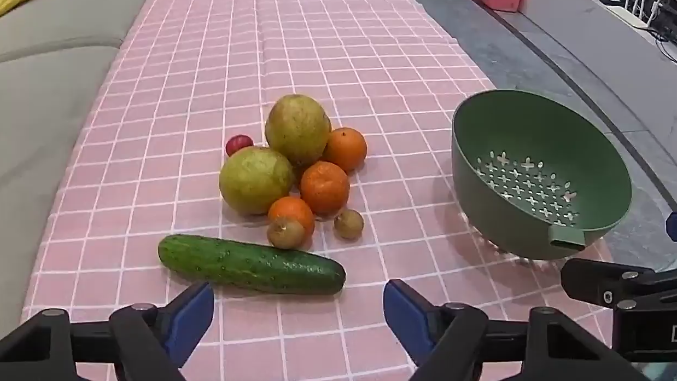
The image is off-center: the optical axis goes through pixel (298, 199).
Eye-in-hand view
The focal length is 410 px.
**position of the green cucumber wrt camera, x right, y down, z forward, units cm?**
(-3.6, 5.8, 31.0)

